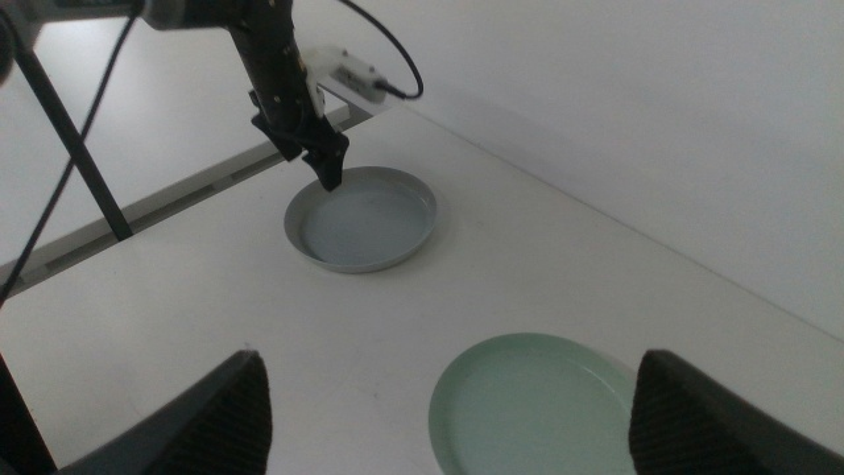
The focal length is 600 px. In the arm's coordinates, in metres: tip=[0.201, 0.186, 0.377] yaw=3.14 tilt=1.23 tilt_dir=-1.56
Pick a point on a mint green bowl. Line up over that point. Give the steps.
Mint green bowl: pixel (541, 395)
Going straight down, the gripper lands: below the picture
Error right in the picture ≈ 0.091 m
Error up in the picture ≈ 0.249 m
Picture right, in the arm's axes = (cos(yaw), sin(yaw)) = (cos(3.14), sin(3.14)) = (-1.000, 0.002)
Picture up, in the arm's axes = (-sin(yaw), cos(yaw)) = (-0.002, -1.000)
Move = error right · picture right + error up · picture up = 0.091 · (-1.000, 0.002) + 0.249 · (-0.002, -1.000) = (-0.091, -0.249) m
Goal = tip + move = (0.201, 0.186) + (-0.091, -0.249) = (0.110, -0.063) m
Distance to move = √((-0.091)² + (-0.249)²) = 0.265 m
Lined up to begin with (within 0.02 m)? 0.265 ≥ 0.02, so no
